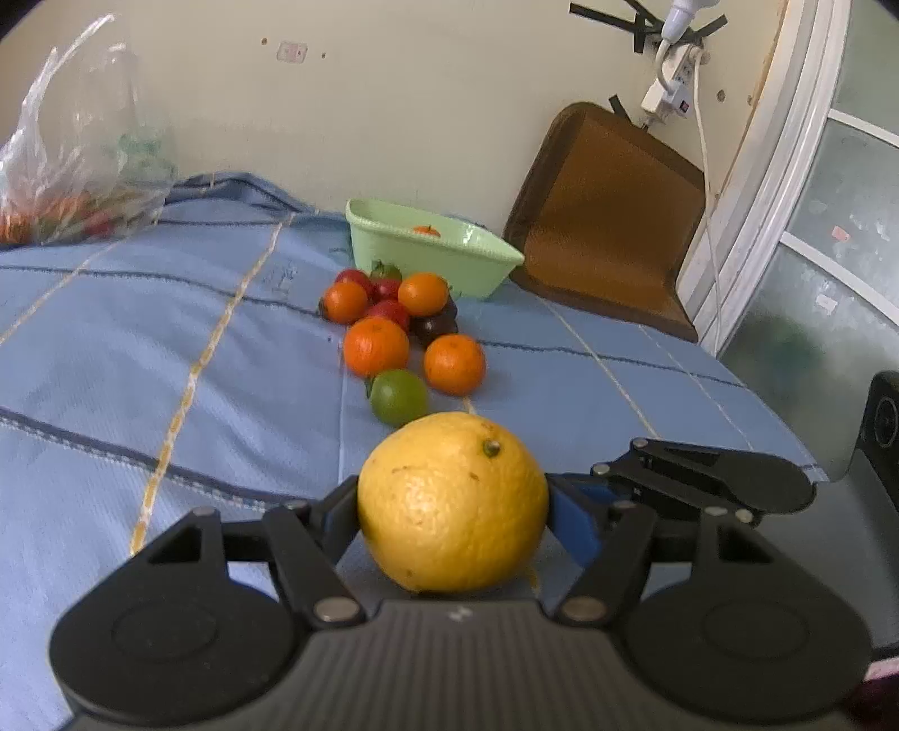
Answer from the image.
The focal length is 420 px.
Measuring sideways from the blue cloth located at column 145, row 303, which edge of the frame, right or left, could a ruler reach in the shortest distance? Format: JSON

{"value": "left"}

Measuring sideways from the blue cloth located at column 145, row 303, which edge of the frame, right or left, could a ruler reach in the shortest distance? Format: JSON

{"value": "left"}

